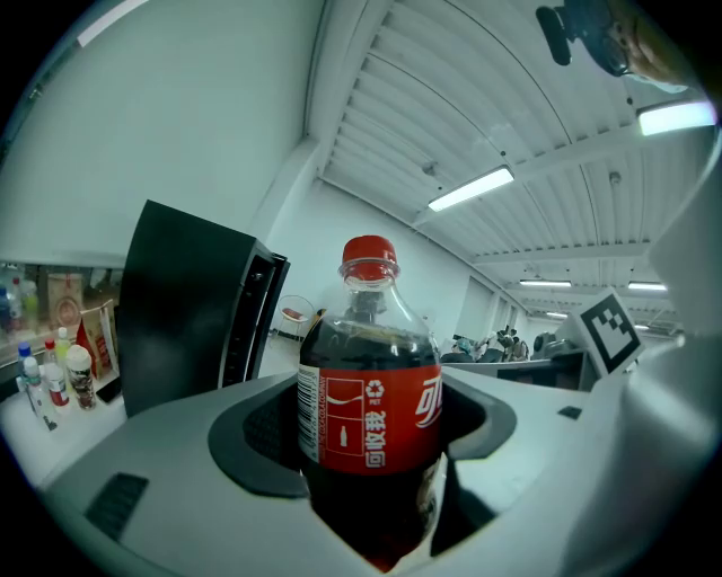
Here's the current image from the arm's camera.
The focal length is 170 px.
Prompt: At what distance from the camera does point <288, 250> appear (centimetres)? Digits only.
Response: 249.8

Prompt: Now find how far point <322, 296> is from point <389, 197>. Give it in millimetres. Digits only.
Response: 2123

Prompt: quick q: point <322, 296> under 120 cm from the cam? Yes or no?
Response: No

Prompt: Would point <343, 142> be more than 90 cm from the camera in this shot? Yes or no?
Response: Yes

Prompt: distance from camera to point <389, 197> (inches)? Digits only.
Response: 111.6

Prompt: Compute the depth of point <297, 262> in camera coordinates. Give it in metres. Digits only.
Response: 2.563

